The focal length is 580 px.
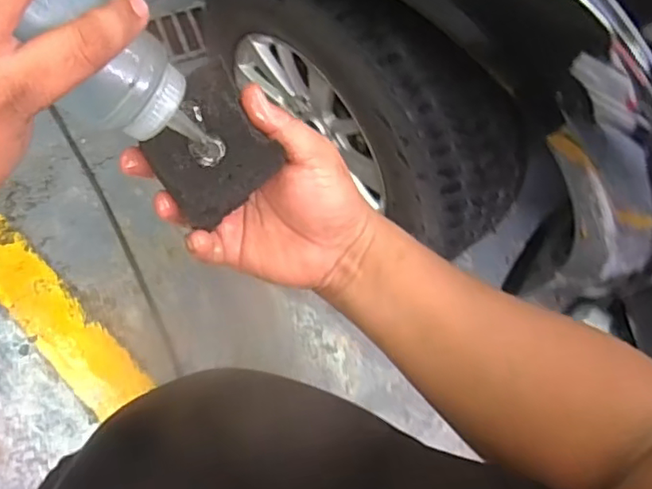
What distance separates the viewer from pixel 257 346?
136.7cm

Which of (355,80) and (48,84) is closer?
(48,84)

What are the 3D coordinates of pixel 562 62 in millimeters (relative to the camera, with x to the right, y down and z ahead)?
(313, -250, 847)

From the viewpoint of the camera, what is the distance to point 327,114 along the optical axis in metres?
1.135

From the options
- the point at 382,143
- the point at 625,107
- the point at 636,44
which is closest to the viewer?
the point at 636,44

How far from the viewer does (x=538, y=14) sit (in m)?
0.811

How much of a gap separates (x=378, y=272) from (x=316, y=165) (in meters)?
0.082

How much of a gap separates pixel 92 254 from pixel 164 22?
0.716 meters

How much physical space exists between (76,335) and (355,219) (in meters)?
1.194

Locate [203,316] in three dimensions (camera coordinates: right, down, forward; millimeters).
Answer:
(-301, 172, 1398)

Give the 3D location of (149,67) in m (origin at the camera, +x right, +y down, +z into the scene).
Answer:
(-0.089, -0.090, 0.278)

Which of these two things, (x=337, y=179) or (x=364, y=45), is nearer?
(x=337, y=179)

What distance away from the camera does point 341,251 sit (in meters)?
0.392

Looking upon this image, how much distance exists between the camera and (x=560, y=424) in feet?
1.244

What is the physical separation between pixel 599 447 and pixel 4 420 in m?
1.295

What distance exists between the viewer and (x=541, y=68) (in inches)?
34.35

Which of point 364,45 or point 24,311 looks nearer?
point 364,45

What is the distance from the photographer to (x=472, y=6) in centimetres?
86.1

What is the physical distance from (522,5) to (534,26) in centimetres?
3.4

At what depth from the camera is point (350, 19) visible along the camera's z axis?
92.3cm

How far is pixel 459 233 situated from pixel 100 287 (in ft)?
2.853

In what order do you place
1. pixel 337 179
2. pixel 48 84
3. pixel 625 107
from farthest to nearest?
pixel 625 107
pixel 337 179
pixel 48 84

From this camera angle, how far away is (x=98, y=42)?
0.235m
